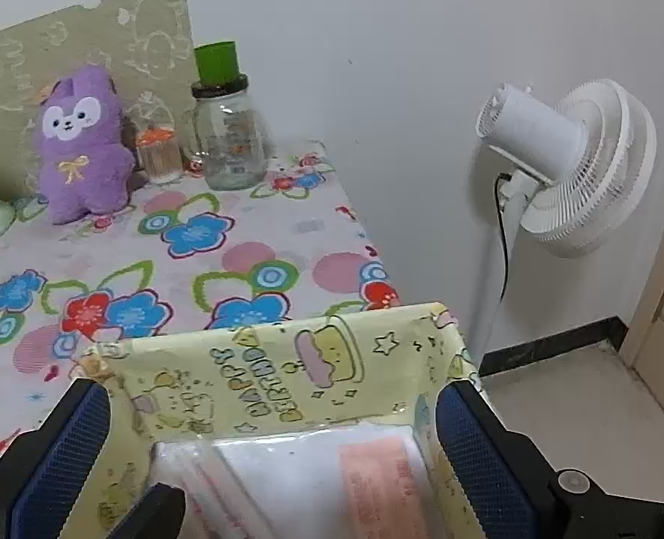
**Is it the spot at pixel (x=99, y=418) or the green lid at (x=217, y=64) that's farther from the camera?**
the green lid at (x=217, y=64)

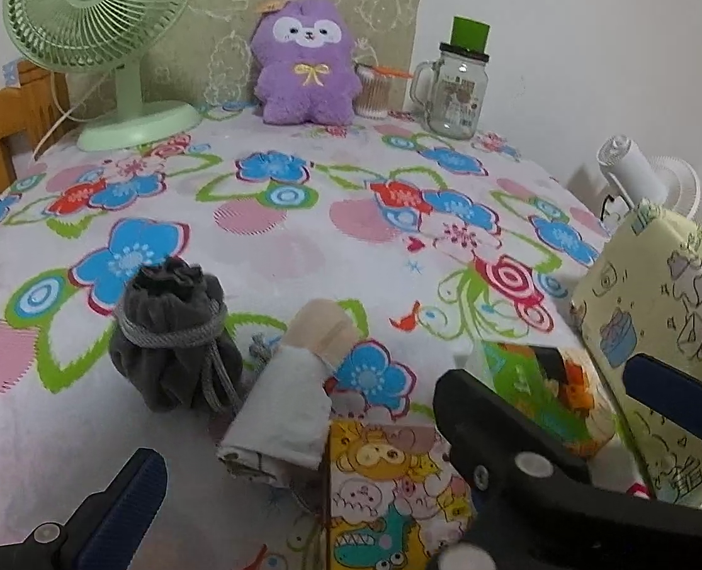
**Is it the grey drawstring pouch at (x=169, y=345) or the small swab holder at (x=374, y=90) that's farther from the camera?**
the small swab holder

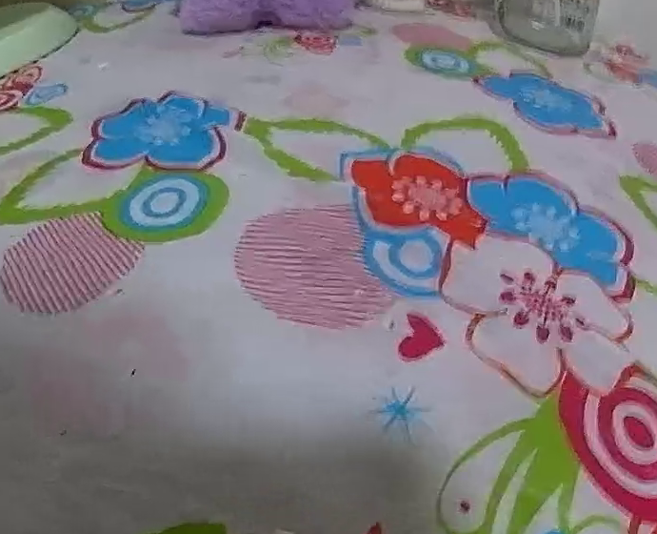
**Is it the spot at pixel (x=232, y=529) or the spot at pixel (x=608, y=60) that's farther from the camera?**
the spot at pixel (x=608, y=60)

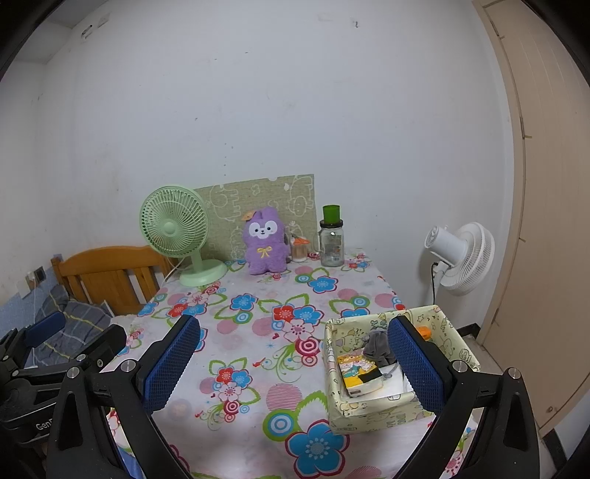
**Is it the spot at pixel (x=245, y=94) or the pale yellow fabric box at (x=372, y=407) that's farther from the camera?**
the spot at pixel (x=245, y=94)

